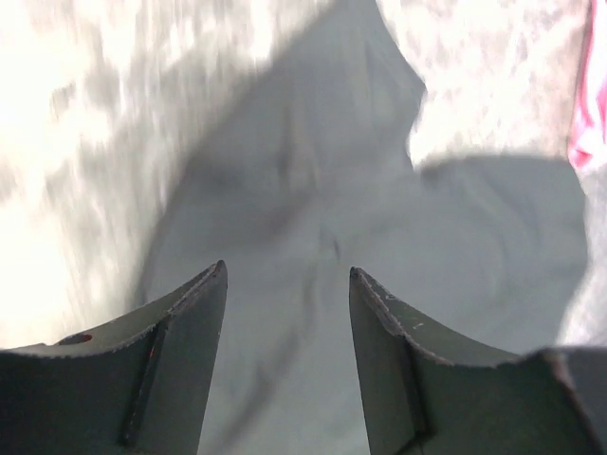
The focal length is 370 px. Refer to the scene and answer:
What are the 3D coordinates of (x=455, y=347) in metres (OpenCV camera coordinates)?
(0.030, 0.023, 0.072)

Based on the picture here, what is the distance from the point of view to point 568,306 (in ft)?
1.74

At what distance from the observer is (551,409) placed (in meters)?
0.03

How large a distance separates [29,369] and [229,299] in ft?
0.72

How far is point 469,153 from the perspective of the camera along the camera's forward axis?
33.8 cm

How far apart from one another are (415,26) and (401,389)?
0.914 feet

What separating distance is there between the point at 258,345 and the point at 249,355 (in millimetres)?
10

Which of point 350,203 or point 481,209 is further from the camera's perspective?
point 481,209

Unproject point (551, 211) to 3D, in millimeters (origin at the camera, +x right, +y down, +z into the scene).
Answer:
(296, -21, 436)

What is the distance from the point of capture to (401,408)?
0.233ft

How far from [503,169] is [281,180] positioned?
24.5 cm

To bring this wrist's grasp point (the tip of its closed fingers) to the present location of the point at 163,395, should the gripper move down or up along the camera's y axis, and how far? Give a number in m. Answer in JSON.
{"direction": "down", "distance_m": 0.020}

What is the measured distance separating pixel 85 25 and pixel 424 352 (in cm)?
21.1

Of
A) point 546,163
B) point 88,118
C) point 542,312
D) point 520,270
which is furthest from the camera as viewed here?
point 542,312

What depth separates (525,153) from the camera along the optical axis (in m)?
0.38

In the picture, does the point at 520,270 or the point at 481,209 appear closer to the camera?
the point at 481,209

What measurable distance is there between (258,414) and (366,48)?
295 mm

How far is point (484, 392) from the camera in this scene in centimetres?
4.6

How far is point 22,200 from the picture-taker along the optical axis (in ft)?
0.62

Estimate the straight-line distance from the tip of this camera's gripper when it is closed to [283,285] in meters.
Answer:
0.13

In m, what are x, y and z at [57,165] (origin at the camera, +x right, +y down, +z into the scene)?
(-0.127, -0.034, 0.191)

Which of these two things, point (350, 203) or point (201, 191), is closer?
point (201, 191)

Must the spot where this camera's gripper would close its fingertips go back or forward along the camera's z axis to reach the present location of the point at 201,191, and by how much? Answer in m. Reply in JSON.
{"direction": "forward", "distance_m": 0.082}

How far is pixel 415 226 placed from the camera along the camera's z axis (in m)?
0.33

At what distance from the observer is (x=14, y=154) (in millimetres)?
181

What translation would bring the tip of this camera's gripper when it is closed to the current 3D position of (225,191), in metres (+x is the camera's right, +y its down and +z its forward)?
(-0.043, -0.043, 0.089)

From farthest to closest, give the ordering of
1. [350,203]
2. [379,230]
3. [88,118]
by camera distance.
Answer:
[379,230], [350,203], [88,118]
